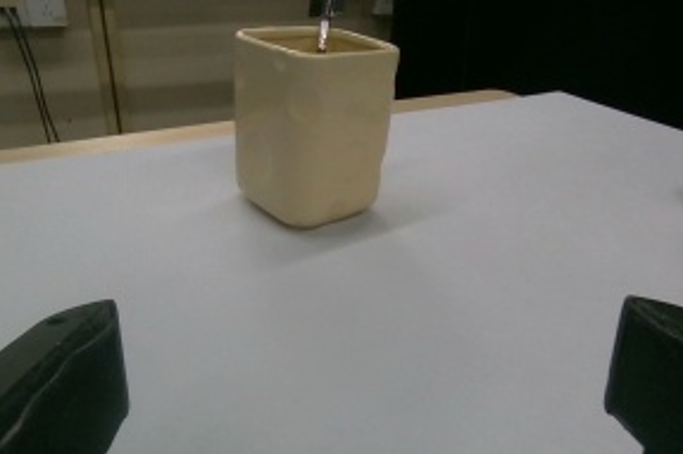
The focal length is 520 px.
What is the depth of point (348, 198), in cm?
34.0
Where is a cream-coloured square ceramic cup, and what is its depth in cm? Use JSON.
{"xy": [312, 98], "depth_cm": 28.3}
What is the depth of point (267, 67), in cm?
28.9
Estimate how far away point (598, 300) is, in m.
0.30
